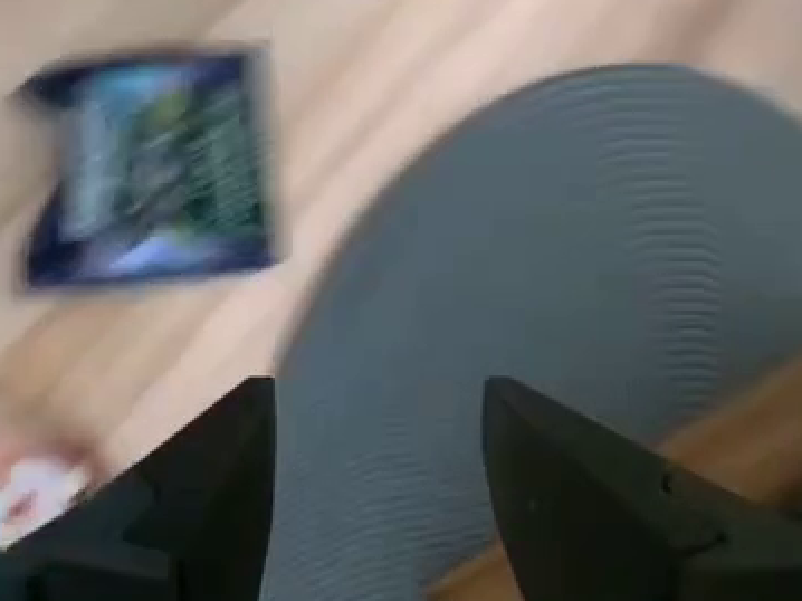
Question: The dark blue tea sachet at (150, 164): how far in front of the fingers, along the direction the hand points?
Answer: Something like 0.100 m.

